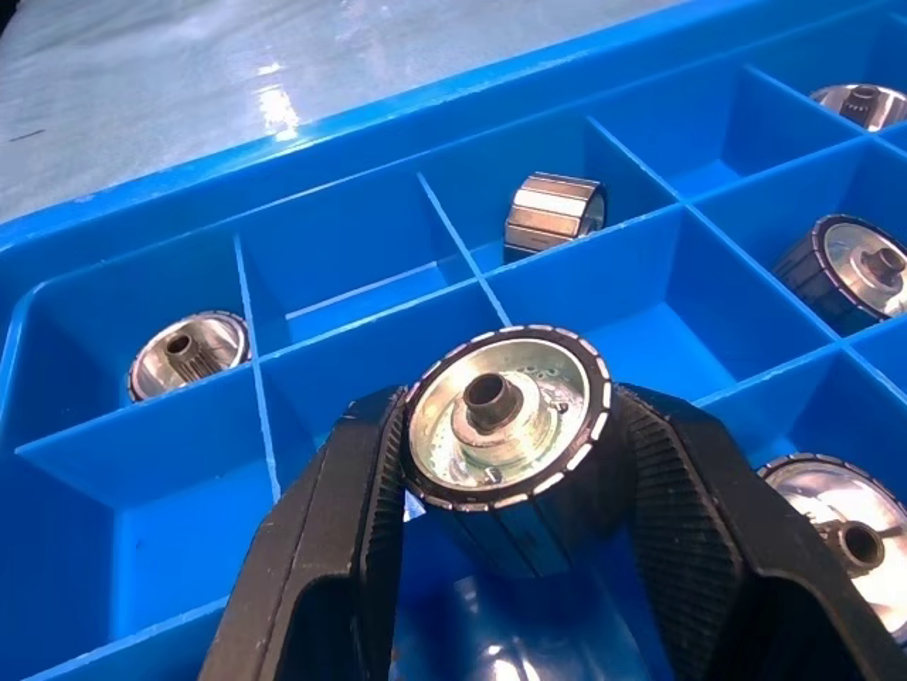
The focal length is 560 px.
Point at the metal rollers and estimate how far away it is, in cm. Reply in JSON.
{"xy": [499, 416], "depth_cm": 8.2}
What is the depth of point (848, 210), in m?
0.156
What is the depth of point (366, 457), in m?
0.075
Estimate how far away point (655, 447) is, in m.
0.078
